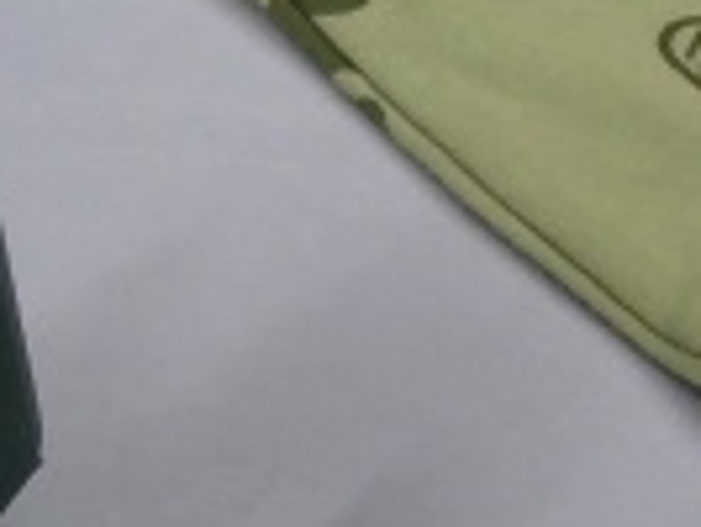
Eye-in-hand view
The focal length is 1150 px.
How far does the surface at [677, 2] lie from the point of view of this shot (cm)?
16.0
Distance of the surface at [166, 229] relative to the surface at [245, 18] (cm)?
3.7
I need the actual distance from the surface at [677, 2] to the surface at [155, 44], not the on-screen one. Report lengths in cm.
7.3
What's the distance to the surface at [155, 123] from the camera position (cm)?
15.6
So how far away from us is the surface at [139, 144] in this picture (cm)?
15.4
